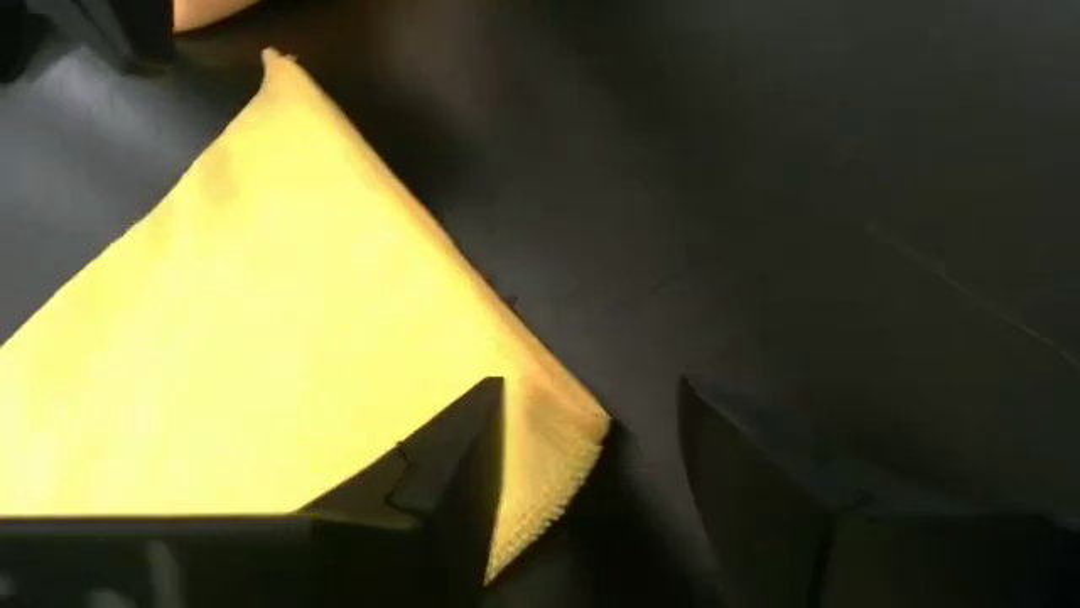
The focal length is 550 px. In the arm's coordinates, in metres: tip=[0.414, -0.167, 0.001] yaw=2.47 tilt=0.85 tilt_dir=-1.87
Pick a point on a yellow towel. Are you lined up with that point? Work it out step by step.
Yellow towel: pixel (282, 321)
Going straight down, the gripper lands at: (597, 406)
Offset right in the image ≈ -0.093 m
Offset up in the image ≈ 0.033 m
Image right, in the arm's axes = (cos(yaw), sin(yaw)) = (cos(2.47), sin(2.47)) = (-0.783, 0.622)
Image up, in the arm's axes = (-sin(yaw), cos(yaw)) = (-0.622, -0.783)
Move = offset right × image right + offset up × image up = -0.093 × (-0.783, 0.622) + 0.033 × (-0.622, -0.783) = (0.052, -0.084) m
New position = tip + move = (0.414, -0.167) + (0.052, -0.084) = (0.466, -0.251) m
Distance to move = √(0.052² + (-0.084)²) = 0.099 m
Lined up (within 0.02 m)? 0.099 ≥ 0.02, so no
